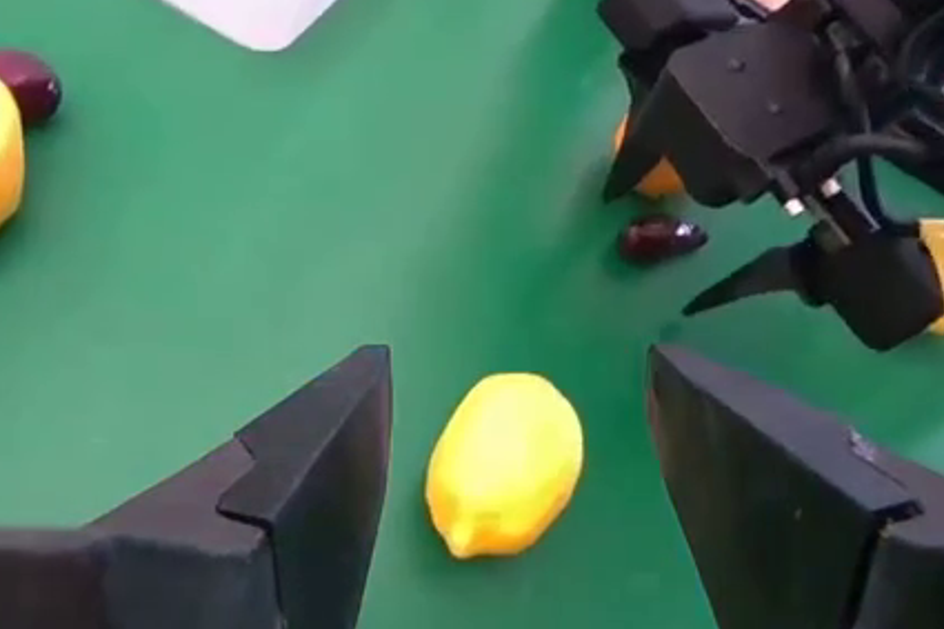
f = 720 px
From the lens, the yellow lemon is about 23.4 cm away.
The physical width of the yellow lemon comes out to 5.3 cm.
